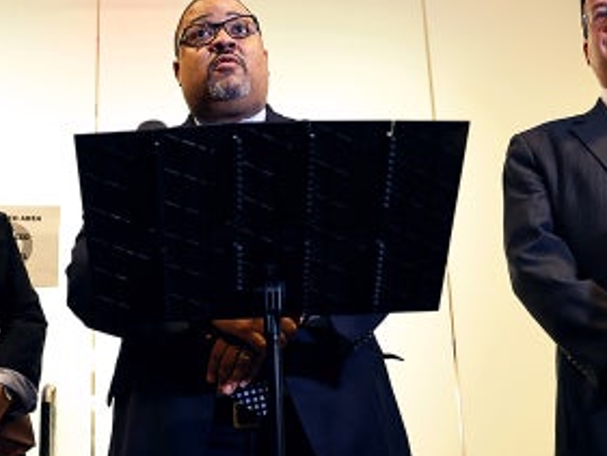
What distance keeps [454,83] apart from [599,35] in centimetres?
165

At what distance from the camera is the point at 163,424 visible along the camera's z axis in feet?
6.70

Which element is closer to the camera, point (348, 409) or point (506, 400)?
point (348, 409)

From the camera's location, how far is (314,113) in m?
4.14

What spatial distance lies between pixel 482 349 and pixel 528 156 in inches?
60.7

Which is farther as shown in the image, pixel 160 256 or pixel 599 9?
pixel 599 9

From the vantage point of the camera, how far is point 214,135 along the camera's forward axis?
1764 millimetres

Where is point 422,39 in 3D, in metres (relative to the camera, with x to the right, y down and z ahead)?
(0.44, -0.70, 4.26)

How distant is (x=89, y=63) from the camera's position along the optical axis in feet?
13.6

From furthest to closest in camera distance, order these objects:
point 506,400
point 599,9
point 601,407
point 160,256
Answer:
point 506,400, point 599,9, point 601,407, point 160,256

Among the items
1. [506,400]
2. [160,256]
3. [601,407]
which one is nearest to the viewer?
[160,256]

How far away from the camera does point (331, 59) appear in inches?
166

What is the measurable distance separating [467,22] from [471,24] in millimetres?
18

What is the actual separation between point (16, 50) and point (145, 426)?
2431 mm

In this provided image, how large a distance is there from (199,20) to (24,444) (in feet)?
3.26

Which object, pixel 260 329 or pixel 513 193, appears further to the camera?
pixel 513 193

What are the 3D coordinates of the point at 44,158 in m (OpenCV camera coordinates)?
(-0.91, -0.24, 4.02)

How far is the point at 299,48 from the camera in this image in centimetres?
422

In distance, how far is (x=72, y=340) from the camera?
382 cm

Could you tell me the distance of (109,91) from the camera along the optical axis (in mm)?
4111

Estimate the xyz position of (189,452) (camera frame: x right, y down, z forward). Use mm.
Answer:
(-200, 391, 2015)

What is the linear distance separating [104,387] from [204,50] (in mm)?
1691

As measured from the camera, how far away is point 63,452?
12.1 ft
